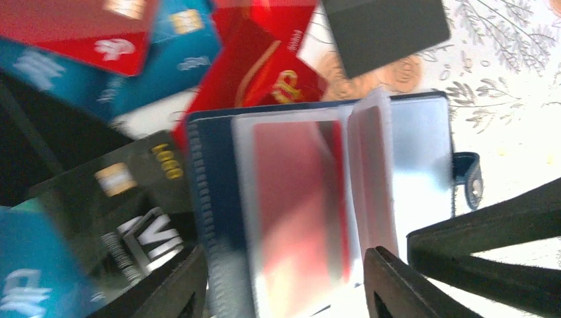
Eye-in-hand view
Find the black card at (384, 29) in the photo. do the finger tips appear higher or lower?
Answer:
In the photo, the finger tips appear lower than the black card at (384, 29).
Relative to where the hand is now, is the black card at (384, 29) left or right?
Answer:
Right.
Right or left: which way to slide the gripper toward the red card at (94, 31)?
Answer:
Left.
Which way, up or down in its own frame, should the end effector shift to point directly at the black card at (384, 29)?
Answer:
It's up.
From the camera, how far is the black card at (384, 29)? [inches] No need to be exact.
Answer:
Around 6 inches.
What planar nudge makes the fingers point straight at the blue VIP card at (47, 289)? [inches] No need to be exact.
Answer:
Left: 4 inches, then down: 1 inch.
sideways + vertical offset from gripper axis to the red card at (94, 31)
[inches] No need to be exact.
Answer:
It's 3 inches to the left and 3 inches up.
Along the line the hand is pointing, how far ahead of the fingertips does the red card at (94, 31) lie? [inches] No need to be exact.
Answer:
Around 2 inches.
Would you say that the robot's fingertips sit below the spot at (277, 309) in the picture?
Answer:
No.
